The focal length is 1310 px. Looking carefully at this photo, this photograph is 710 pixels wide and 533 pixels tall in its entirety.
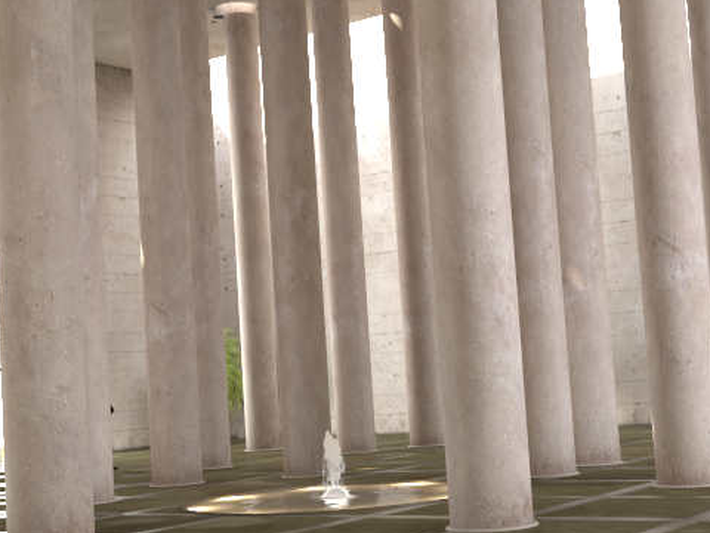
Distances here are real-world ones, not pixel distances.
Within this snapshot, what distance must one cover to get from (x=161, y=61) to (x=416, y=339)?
908cm

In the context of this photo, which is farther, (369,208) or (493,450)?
(369,208)

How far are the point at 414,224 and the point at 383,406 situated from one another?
797 cm

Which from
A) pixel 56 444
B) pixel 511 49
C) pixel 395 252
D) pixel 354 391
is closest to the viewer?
pixel 56 444

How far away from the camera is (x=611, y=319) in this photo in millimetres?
30501

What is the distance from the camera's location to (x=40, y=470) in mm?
12048

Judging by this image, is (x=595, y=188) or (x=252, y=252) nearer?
(x=595, y=188)

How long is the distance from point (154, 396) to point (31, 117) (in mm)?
9222

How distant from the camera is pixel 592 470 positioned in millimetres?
18418

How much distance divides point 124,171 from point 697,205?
922 inches

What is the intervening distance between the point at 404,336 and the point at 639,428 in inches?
229

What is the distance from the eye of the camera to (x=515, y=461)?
1224cm

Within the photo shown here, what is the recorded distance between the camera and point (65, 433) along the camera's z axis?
12.2m

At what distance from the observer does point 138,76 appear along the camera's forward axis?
2135cm

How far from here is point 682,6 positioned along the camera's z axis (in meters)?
15.6

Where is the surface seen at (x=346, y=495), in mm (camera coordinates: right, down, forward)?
(-101, 2906, 16686)

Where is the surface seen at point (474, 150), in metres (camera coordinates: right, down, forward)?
(1.13, -1.10, 12.42)

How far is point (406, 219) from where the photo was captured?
2782 centimetres

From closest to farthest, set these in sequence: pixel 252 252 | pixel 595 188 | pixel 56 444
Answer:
pixel 56 444, pixel 595 188, pixel 252 252

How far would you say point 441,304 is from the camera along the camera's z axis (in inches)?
492

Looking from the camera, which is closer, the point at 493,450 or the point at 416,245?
the point at 493,450

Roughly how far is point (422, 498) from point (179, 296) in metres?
6.69

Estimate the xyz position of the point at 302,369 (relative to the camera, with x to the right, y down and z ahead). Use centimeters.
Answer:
(-83, 163, 2081)
